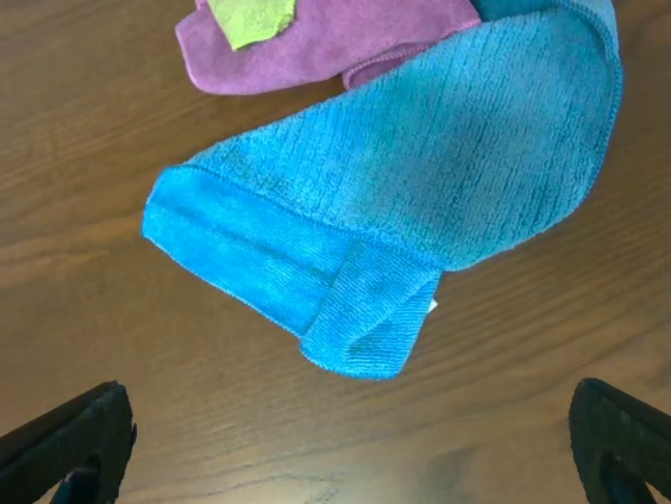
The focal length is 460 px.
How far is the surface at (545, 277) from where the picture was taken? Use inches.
9.8
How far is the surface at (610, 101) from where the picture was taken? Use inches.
9.6
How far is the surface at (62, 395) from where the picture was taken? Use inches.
11.6
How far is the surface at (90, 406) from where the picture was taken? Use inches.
3.4
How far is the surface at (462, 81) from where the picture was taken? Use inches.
10.0
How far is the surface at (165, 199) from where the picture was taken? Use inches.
11.7
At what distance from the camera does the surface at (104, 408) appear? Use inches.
3.5
